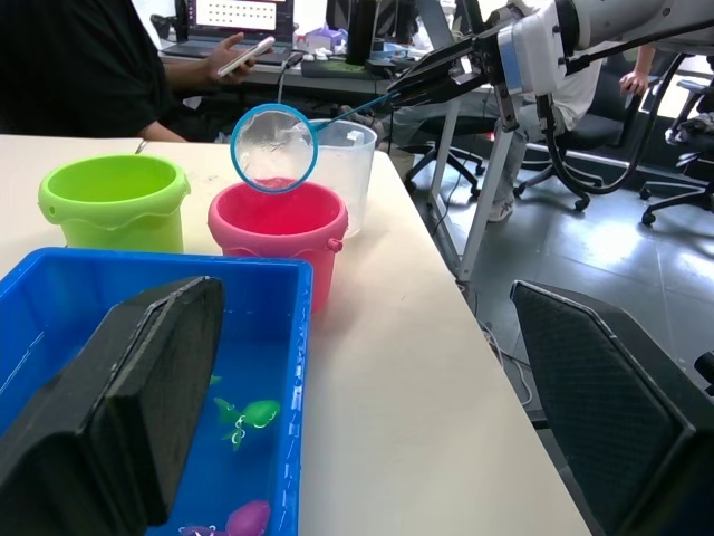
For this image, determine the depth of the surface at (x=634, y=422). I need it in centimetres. 6.0 centimetres
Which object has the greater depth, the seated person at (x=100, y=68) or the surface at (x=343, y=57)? the surface at (x=343, y=57)
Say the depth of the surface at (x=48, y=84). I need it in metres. 0.818 metres
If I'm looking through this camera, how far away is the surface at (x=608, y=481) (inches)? 2.6 inches
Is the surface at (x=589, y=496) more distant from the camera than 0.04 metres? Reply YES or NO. YES
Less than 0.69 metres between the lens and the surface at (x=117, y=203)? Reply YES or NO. YES
